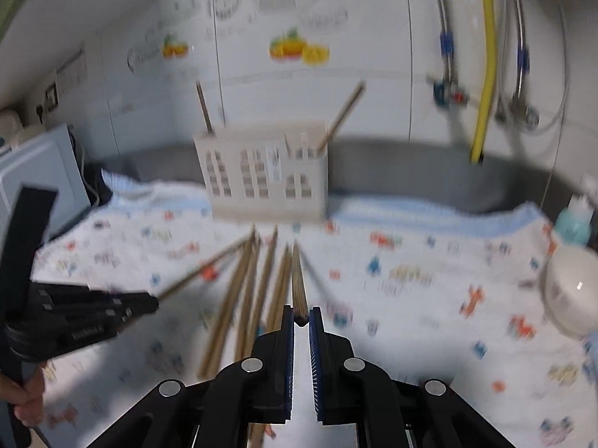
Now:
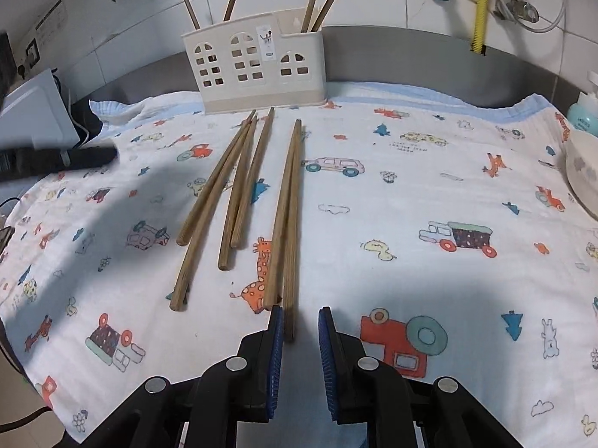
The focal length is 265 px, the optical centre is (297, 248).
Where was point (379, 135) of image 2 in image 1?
[370, 271]
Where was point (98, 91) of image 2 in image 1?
[112, 160]
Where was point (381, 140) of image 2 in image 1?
[372, 278]
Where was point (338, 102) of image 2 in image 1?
[338, 221]
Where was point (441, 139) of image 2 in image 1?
[428, 272]
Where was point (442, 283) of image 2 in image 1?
hidden
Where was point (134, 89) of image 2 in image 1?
[145, 166]
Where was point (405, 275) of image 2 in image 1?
hidden
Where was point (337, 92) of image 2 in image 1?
[338, 207]
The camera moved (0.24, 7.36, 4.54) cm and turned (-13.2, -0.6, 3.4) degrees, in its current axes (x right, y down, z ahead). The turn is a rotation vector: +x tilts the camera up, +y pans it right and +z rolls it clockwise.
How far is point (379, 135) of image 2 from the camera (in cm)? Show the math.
In image 1: (370, 271)
Lens distortion: too large to triangulate
Depth ≈ 25.2 cm
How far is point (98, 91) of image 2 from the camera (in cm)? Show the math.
In image 1: (112, 160)
Lens distortion: too large to triangulate
Depth ≈ 42.4 cm
